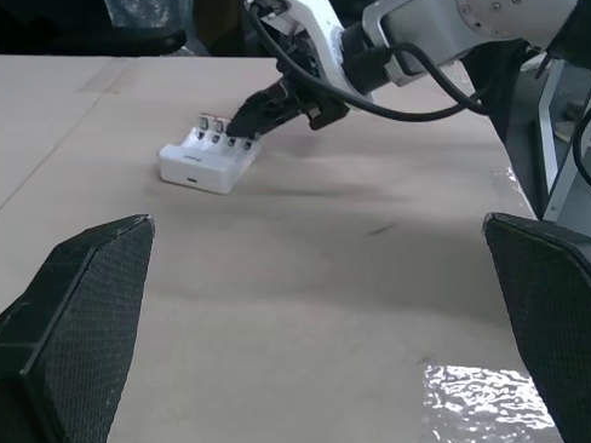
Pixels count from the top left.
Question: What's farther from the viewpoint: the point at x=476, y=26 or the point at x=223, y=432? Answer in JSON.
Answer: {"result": "point at x=476, y=26"}

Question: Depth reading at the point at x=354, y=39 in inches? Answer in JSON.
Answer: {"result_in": 12.6}

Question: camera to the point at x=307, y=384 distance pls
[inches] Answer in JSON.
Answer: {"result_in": 9.3}

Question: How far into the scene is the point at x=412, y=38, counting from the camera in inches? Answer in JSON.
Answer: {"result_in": 12.0}

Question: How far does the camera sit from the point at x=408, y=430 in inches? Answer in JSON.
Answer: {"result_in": 8.6}

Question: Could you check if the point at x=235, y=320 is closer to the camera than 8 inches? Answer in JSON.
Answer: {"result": false}

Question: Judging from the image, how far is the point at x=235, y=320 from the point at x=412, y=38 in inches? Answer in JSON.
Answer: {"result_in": 8.2}

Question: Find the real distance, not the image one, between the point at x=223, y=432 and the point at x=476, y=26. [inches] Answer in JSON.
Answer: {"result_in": 10.4}

